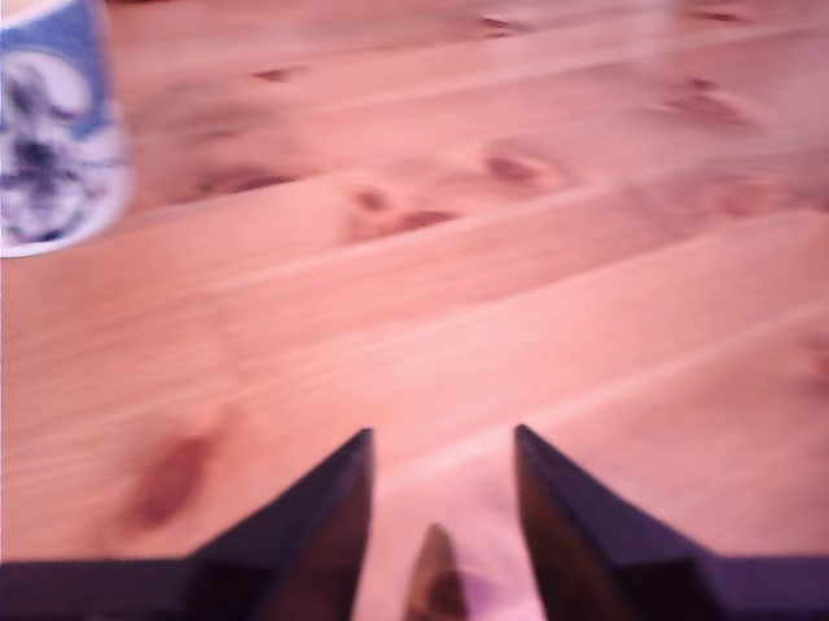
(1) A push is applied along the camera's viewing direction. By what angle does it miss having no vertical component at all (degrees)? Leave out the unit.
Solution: 49
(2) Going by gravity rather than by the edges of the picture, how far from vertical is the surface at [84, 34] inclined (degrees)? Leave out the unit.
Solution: 3
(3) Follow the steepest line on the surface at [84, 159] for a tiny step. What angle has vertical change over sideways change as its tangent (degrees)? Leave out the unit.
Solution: 86
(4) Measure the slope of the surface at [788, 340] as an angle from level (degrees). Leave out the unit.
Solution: 0
